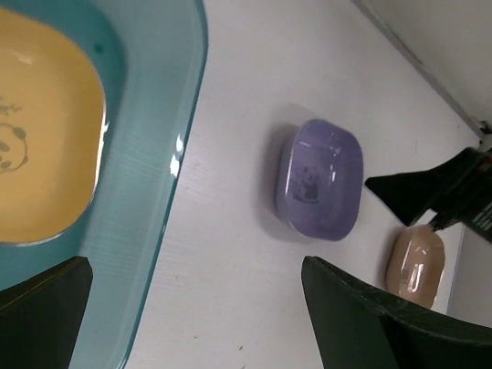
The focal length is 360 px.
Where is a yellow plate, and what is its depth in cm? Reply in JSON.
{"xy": [10, 100], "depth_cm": 24.6}
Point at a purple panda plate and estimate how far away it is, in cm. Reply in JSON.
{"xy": [320, 166], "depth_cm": 47.9}
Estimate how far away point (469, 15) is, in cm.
50.5
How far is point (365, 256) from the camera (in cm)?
56.1
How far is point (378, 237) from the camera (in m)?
0.577
